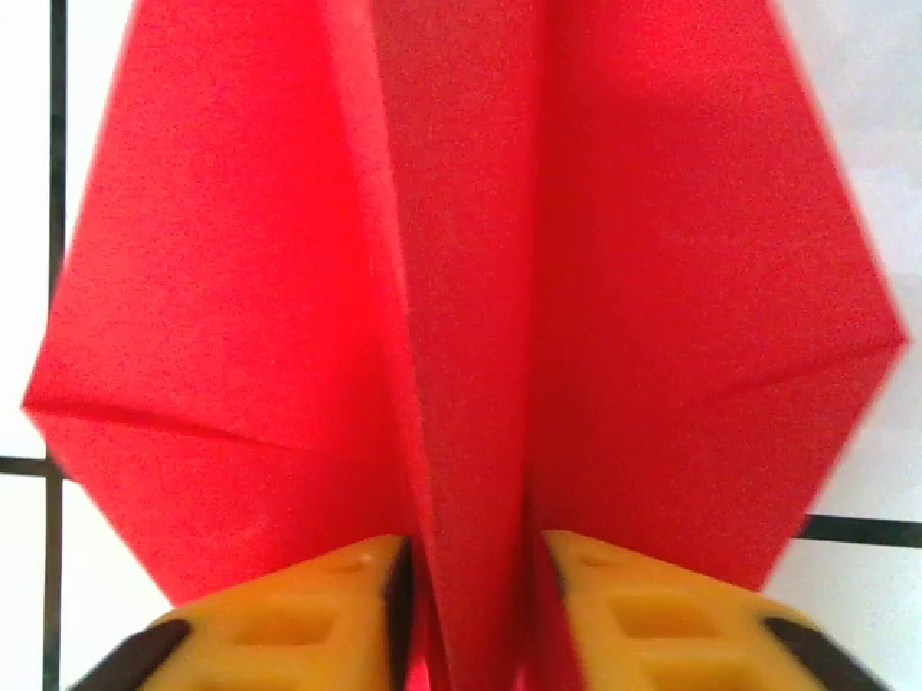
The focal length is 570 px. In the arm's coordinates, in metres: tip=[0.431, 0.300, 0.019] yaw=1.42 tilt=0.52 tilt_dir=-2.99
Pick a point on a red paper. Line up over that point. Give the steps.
Red paper: pixel (591, 267)
Where the gripper would land: (473, 561)
Error right in the picture: about 0.020 m
Error up in the picture: about 0.048 m
Picture right, in the arm's axes = (cos(yaw), sin(yaw)) = (cos(1.42), sin(1.42)) = (0.150, 0.989)
Picture up, in the arm's axes = (-sin(yaw), cos(yaw)) = (-0.989, 0.150)
Move = error right * picture right + error up * picture up = 0.020 * (0.150, 0.989) + 0.048 * (-0.989, 0.150) = (-0.044, 0.027) m
New position = tip + move = (0.431, 0.300) + (-0.044, 0.027) = (0.387, 0.327) m
Distance to move = sqrt((-0.044)^2 + 0.027^2) = 0.052 m
Already lined up (within 0.02 m)? 0.052 >= 0.02, so no
